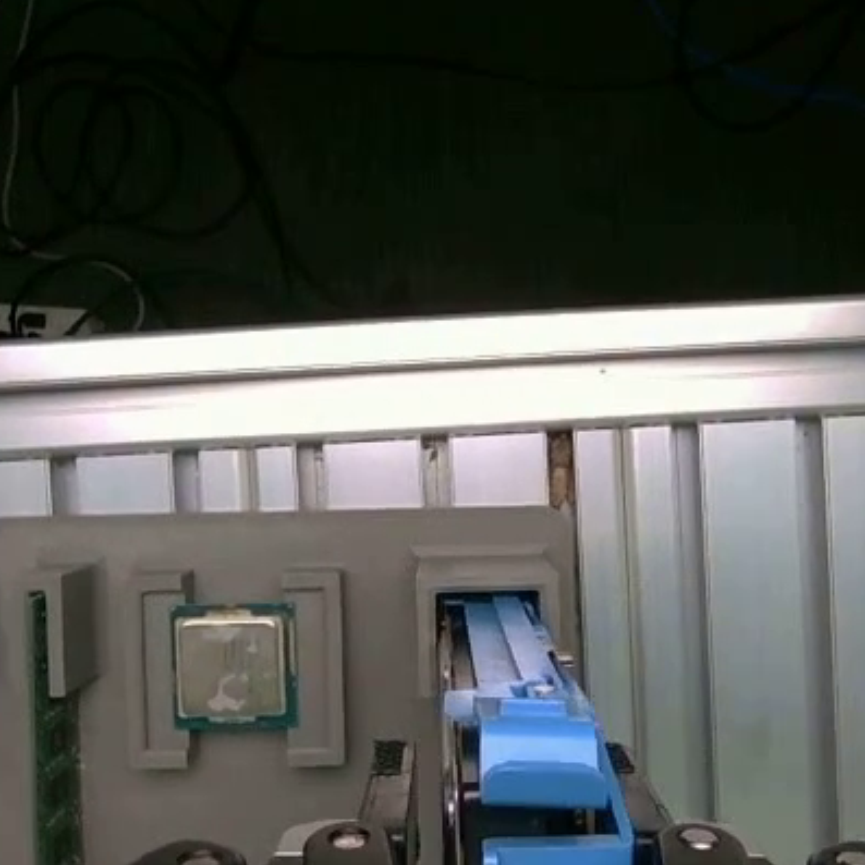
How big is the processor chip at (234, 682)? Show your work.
True span ≈ 3.6 cm
Opposite edges: (232, 607), (236, 727)
Span in pixels = √((236 − 232)² + (727 − 607)²) = 120 px
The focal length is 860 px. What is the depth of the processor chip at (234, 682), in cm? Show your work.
Distance from the camera = focal length × true span / span in pixels = 860 × 3.6 / 120 = 25.8 cm
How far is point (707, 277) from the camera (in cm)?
110.7
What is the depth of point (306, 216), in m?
1.099
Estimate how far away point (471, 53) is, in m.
1.097
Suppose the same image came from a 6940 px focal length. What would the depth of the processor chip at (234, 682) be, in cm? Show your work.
Distance from the camera = focal length × true span / span in pixels = 6940 × 3.6 / 120 = 208.2 cm
